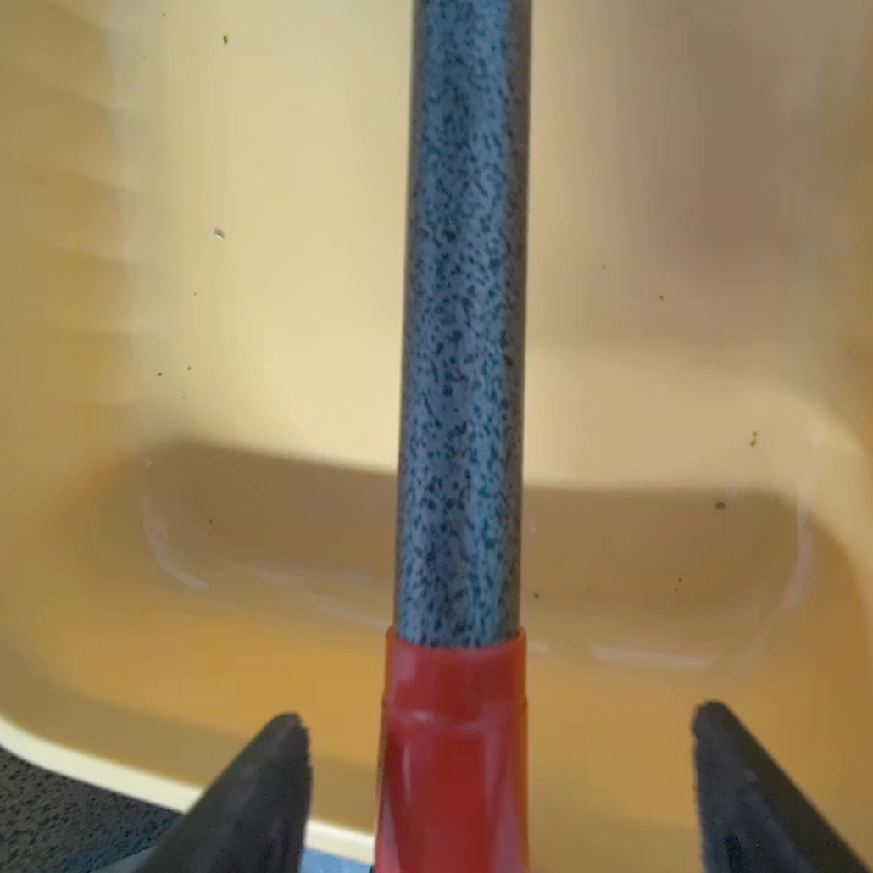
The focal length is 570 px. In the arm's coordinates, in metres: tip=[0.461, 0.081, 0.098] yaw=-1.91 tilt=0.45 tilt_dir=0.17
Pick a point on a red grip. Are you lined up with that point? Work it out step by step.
Red grip: at (453, 852)
Going straight down, the gripper lands at: (497, 763)
Error right in the image: about -0.001 m
Error up in the image: about 0.001 m
Image right, in the arm's axes = (cos(yaw), sin(yaw)) = (cos(-1.91), sin(-1.91)) = (-0.333, -0.943)
Image up, in the arm's axes = (-sin(yaw), cos(yaw)) = (0.943, -0.333)
Move = error right * image right + error up * image up = -0.001 * (-0.333, -0.943) + 0.001 * (0.943, -0.333) = (0.001, 0.001) m
Goal = tip + move = (0.461, 0.081) + (0.001, 0.001) = (0.462, 0.082) m
Length of the move = sqrt(0.001^2 + 0.001^2) = 0.001 m
Lined up (within 0.02 m)? 0.001 < 0.02, so yes
